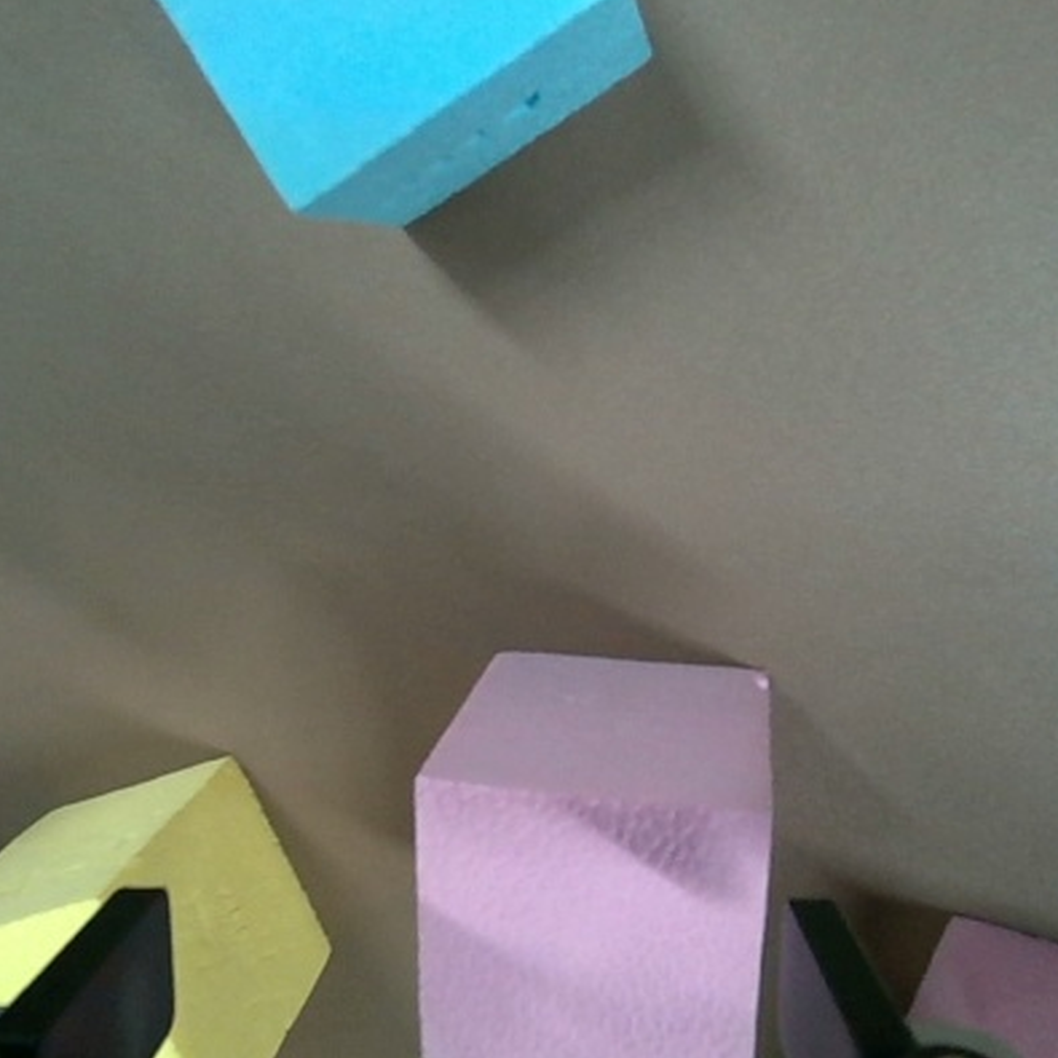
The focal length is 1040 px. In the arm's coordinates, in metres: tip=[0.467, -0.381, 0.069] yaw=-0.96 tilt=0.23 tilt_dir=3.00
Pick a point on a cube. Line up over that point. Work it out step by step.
Cube: at (384, 49)
Going straight down, the gripper lands at: (494, 906)
Offset right in the picture ≈ -0.013 m
Offset up in the picture ≈ 0.135 m
Picture right, in the arm's axes = (cos(yaw), sin(yaw)) = (cos(-0.96), sin(-0.96)) = (0.574, -0.819)
Picture up, in the arm's axes = (-sin(yaw), cos(yaw)) = (0.819, 0.574)
Move = offset right × picture right + offset up × picture up = -0.013 × (0.574, -0.819) + 0.135 × (0.819, 0.574) = (0.103, 0.088) m
New position = tip + move = (0.467, -0.381) + (0.103, 0.088) = (0.570, -0.293) m
Length of the move = √(0.103² + 0.088²) = 0.135 m
Lined up before the move (within 0.02 m)? 0.135 ≥ 0.02, so no
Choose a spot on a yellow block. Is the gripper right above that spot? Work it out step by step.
Yellow block: at (188, 834)
Going straight down, the gripper lands at: (494, 906)
Offset right in the picture ≈ -0.077 m
Offset up in the picture ≈ -0.013 m (measured in the arm's xy plane; from this camera angle, the point appears above the landing spot)
Picture right, in the arm's axes = (cos(yaw), sin(yaw)) = (cos(-0.96), sin(-0.96)) = (0.574, -0.819)
Picture up, in the arm's axes = (-sin(yaw), cos(yaw)) = (0.819, 0.574)
Move = offset right × picture right + offset up × picture up = -0.077 × (0.574, -0.819) + (-0.013) × (0.819, 0.574) = (-0.055, 0.056) m
New position = tip + move = (0.467, -0.381) + (-0.055, 0.056) = (0.412, -0.325) m
Length of the move = √((-0.055)² + 0.056²) = 0.078 m
Lined up (within 0.02 m)? 0.078 ≥ 0.02, so no
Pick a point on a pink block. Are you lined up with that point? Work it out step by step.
Pink block: at (593, 794)
Going straight down, the gripper lands at: (494, 906)
Offset right in the picture ≈ 0.016 m
Offset up in the picture ≈ 0.022 m
Picture right, in the arm's axes = (cos(yaw), sin(yaw)) = (cos(-0.96), sin(-0.96)) = (0.574, -0.819)
Picture up, in the arm's axes = (-sin(yaw), cos(yaw)) = (0.819, 0.574)
Move = offset right × picture right + offset up × picture up = 0.016 × (0.574, -0.819) + 0.022 × (0.819, 0.574) = (0.027, 0.000) m
New position = tip + move = (0.467, -0.381) + (0.027, 0.000) = (0.494, -0.381) m
Length of the move = √(0.027² + 0.000²) = 0.027 m
Lined up (within 0.02 m)? 0.027 ≥ 0.02, so no
